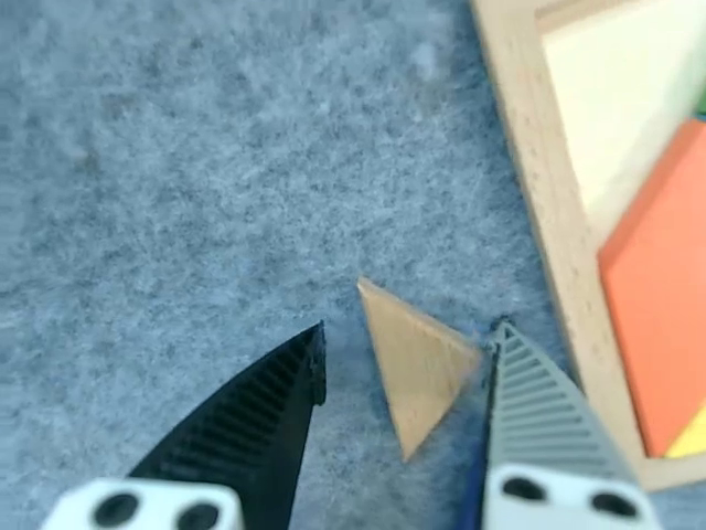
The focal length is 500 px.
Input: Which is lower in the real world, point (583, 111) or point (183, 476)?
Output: point (583, 111)
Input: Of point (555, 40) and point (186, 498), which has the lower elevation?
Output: point (555, 40)
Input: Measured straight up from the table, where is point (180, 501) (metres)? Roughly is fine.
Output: 0.05 m
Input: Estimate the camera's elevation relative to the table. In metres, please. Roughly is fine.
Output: 0.11 m
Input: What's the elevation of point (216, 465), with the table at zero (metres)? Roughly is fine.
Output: 0.04 m
